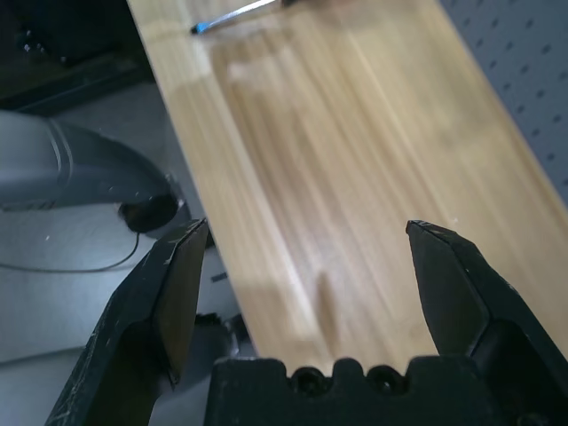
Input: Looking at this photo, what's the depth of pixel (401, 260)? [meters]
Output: Pixel (401, 260) sits about 0.290 meters away.
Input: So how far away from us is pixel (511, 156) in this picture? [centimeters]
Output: 30.7 centimeters from the camera.
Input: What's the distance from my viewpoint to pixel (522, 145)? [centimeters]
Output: Around 30.9 centimeters.
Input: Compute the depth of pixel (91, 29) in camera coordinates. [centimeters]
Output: It's about 93.5 centimeters away.
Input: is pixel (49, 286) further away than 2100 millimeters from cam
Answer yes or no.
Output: no
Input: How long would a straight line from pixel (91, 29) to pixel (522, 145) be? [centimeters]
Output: That's roughly 104.7 centimeters.
